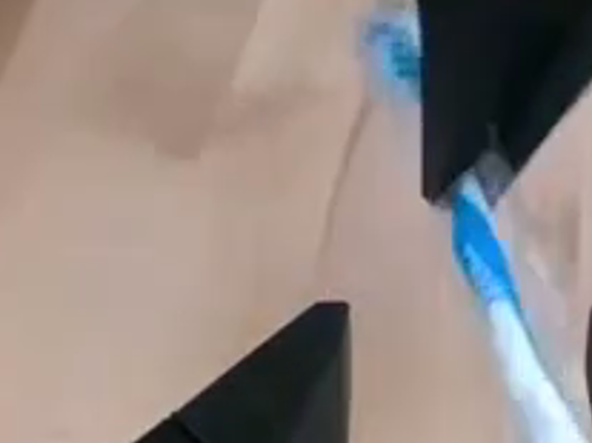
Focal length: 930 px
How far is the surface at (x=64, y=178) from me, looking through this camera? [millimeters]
It's about 291 millimeters away.
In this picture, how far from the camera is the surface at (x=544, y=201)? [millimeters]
341 millimeters from the camera.
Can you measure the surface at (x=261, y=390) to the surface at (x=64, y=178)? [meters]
About 0.220 meters apart.
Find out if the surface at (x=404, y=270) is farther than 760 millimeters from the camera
no
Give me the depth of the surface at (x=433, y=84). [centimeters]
Looks like 22.3 centimeters.
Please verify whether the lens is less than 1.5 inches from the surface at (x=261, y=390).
no
